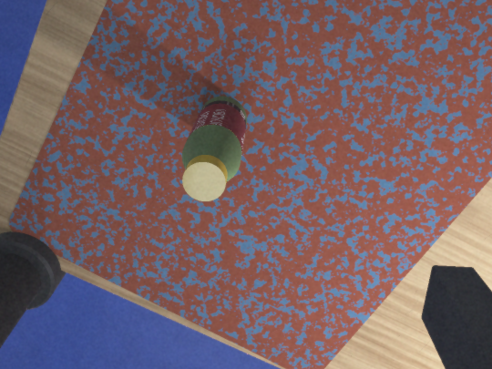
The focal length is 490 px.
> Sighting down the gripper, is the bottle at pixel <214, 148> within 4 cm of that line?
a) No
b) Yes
a
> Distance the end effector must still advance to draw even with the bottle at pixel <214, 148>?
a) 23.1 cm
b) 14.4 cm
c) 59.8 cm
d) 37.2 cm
a
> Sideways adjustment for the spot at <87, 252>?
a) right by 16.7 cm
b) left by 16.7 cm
b
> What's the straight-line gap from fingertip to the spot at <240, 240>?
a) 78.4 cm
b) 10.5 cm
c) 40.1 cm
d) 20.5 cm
c
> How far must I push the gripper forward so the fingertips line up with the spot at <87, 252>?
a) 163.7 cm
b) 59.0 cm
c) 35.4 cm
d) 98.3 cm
c
